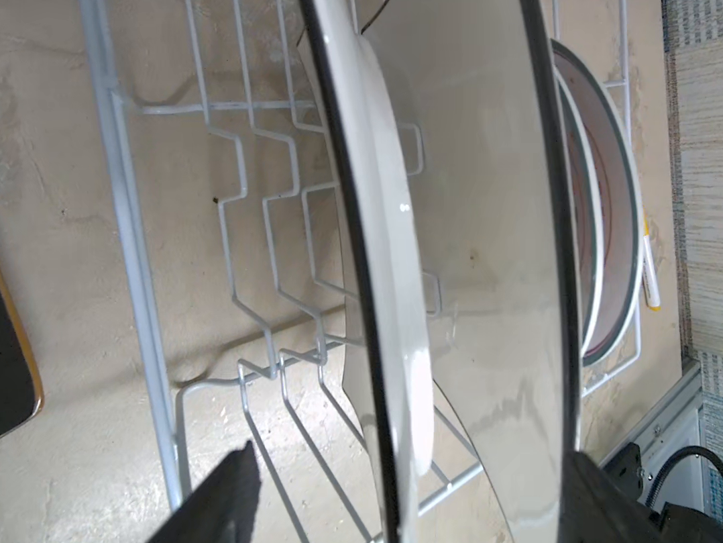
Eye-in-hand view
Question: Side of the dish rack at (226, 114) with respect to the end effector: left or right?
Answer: left

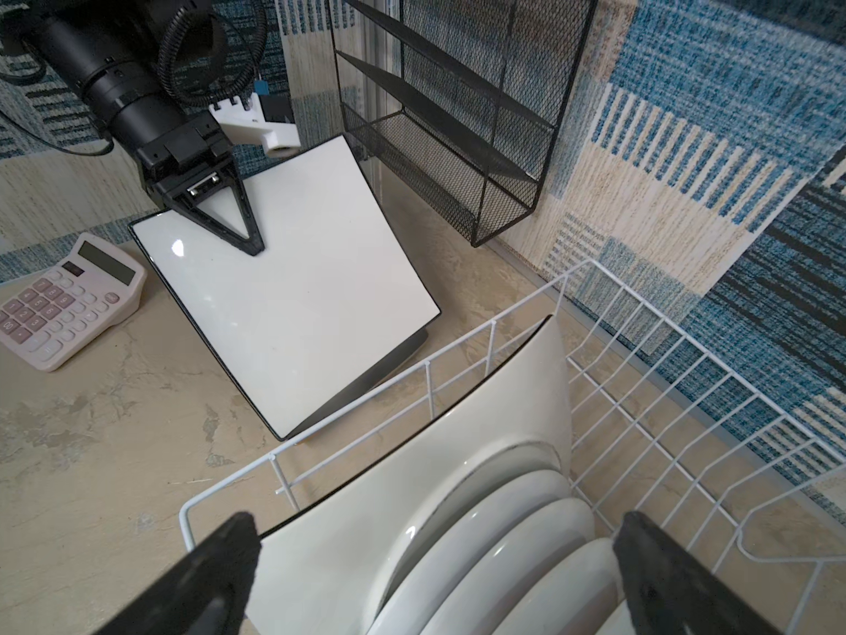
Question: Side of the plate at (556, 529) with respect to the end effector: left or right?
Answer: right

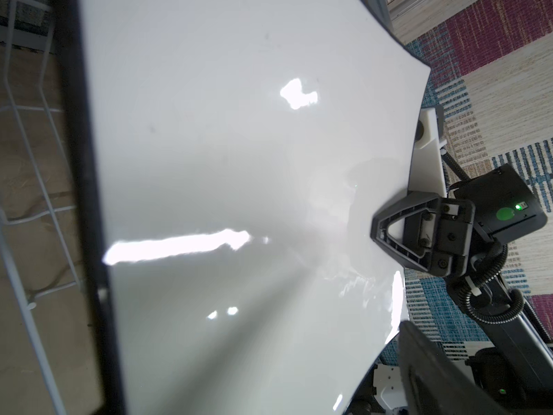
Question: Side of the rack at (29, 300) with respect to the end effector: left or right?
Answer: left

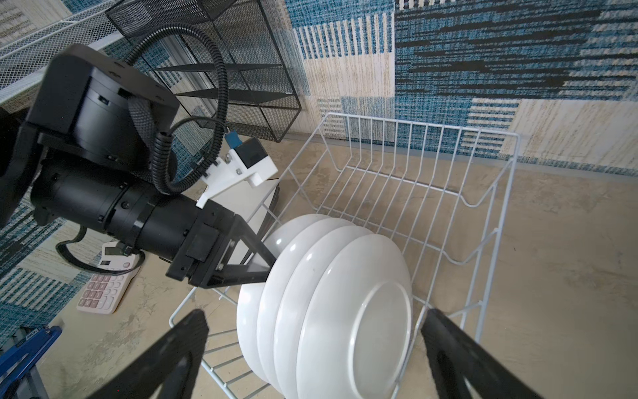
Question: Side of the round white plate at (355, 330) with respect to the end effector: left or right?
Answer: right

